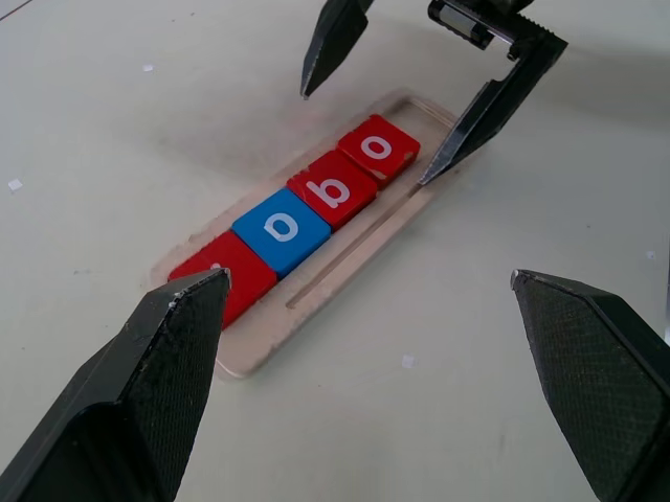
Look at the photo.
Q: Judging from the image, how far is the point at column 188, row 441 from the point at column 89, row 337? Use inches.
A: 4.2
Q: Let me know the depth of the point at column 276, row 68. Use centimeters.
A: 23.9
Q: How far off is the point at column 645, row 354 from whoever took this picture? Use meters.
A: 0.062
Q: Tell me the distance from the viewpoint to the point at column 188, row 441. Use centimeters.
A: 7.6
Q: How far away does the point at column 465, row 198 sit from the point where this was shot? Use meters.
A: 0.201
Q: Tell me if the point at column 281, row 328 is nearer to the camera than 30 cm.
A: yes
